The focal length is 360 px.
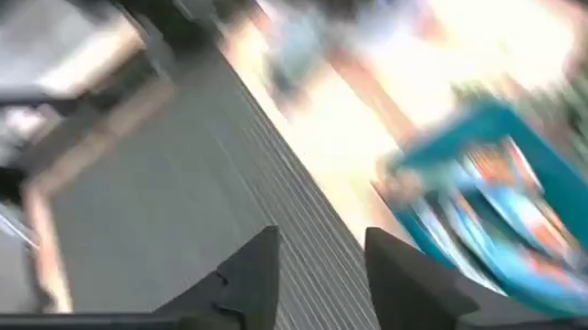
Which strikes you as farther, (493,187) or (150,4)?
(150,4)

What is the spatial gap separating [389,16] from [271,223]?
292 millimetres

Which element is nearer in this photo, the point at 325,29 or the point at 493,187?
the point at 493,187

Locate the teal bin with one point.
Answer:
(436, 156)

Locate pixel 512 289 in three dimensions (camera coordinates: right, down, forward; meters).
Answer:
(0.175, 0.101, 0.285)

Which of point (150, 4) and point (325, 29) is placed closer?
point (325, 29)

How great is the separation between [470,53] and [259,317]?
409 mm

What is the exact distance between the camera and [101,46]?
0.614m

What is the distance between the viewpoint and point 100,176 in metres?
0.526

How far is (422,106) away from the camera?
39.1 cm

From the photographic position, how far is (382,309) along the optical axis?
90 millimetres

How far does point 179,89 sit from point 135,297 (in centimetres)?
29.3

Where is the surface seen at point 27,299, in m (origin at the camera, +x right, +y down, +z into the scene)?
(-0.373, 0.188, 0.484)

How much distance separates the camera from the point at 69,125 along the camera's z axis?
1.840ft

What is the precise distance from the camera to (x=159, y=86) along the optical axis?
0.551 meters

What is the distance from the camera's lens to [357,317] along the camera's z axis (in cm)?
33.6

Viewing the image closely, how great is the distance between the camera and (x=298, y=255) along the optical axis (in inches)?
14.89

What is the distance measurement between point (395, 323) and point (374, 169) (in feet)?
1.018
